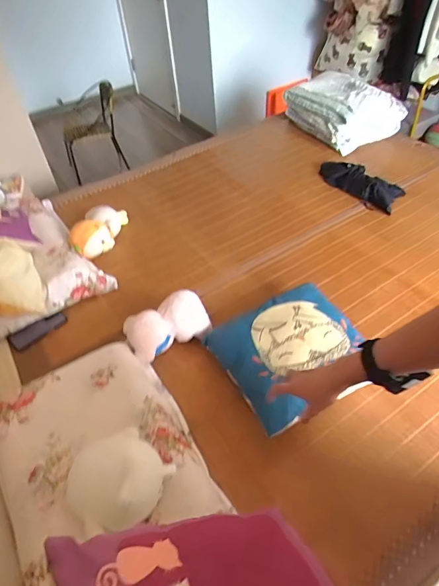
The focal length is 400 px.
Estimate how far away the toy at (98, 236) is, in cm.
148.3
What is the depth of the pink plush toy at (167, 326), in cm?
110.7
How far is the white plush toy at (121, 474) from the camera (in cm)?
74.5
